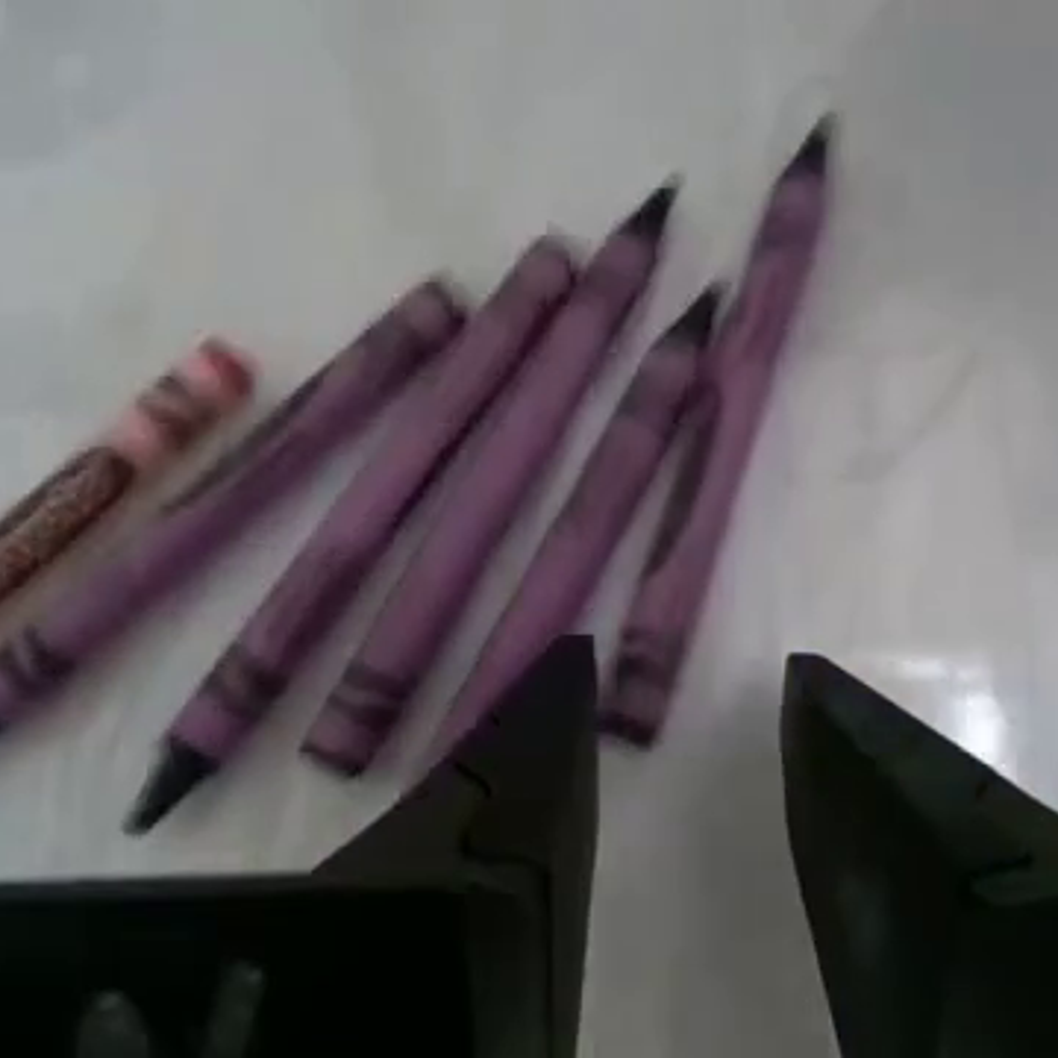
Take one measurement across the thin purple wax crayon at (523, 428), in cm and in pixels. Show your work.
Actual size ≈ 10.0 cm
Edge pixels: (333, 765), (659, 190)
Size in pixels = √((659 − 333)² + (765 − 190)²) = 661 px
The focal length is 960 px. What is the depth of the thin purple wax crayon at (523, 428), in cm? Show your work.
Depth = focal length × actual size ÷ size in pixels = 960 × 10.0 ÷ 661 = 14.5 cm
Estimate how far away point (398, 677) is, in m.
0.13
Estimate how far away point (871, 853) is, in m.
0.08
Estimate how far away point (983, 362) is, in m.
0.15
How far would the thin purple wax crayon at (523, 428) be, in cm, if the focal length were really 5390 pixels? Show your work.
Depth = focal length × actual size ÷ size in pixels = 5390 × 10.0 ÷ 661 = 81.5 cm
